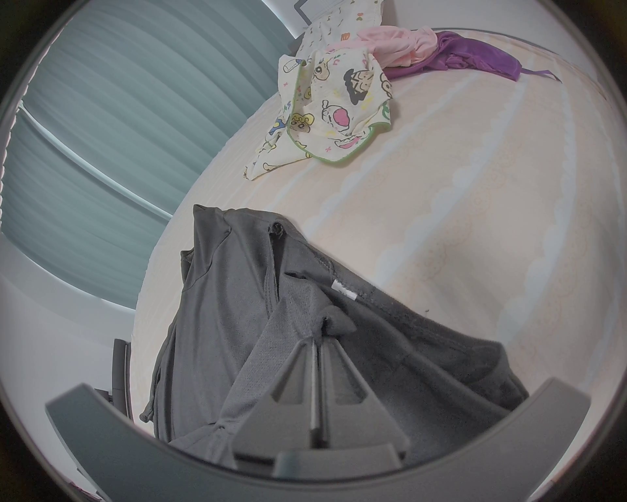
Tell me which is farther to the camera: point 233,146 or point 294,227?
point 233,146

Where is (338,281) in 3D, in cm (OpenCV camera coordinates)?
(1.8, 2.1, 11.5)

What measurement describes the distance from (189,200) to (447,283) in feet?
3.30

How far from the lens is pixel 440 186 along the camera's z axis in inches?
4.04

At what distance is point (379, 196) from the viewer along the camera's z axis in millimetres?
128

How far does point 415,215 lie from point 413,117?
13.5 cm

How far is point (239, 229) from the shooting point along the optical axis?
195 millimetres

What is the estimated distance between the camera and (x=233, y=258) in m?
0.20

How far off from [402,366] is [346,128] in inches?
9.37

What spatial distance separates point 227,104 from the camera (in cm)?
94.3

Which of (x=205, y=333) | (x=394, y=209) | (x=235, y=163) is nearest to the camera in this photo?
(x=394, y=209)

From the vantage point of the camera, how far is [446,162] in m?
0.10

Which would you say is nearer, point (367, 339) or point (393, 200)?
point (367, 339)

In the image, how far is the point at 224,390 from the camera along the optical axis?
12.8cm

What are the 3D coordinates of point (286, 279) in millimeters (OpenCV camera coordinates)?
(-21, 23, 136)

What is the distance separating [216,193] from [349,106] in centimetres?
39.5

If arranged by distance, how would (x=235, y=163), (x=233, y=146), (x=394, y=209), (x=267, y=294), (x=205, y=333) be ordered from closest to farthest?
1. (x=394, y=209)
2. (x=267, y=294)
3. (x=205, y=333)
4. (x=235, y=163)
5. (x=233, y=146)

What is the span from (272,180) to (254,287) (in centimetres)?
16.3

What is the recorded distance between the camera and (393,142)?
0.14 m

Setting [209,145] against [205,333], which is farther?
[209,145]

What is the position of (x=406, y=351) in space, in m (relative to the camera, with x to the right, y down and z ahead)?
(0.048, 0.052, 0.074)

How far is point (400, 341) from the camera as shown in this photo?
0.08 metres

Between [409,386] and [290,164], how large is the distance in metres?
0.27
